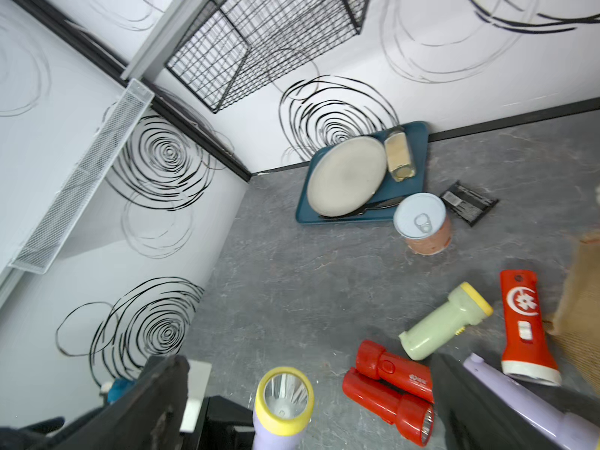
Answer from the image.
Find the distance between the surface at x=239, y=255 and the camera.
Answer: Estimated at 74.5 centimeters.
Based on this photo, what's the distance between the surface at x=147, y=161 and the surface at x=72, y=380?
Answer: I'd say 53.8 centimeters.
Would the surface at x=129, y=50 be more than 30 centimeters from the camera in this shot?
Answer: Yes
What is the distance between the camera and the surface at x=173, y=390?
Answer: It's roughly 8.6 centimeters from the lens.
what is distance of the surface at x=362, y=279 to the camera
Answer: Around 46.4 centimeters.
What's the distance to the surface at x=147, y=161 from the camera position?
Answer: Close to 73.7 centimeters.
